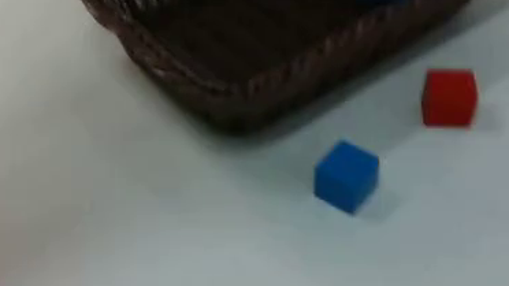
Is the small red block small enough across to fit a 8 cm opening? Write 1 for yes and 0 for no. 1
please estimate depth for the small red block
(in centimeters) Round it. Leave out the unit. 53
